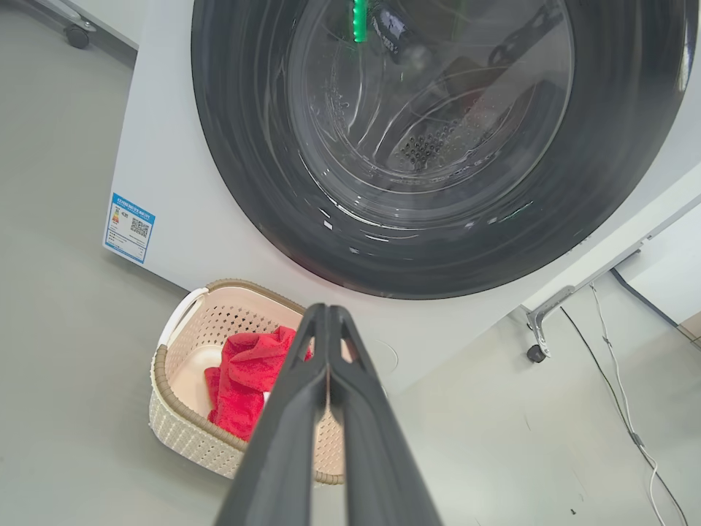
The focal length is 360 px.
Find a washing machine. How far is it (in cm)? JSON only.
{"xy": [389, 152], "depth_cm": 43.3}
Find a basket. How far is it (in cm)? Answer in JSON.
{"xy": [231, 307], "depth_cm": 49.5}
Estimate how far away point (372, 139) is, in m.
0.428
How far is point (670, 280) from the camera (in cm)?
270.9
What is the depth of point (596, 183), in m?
0.350
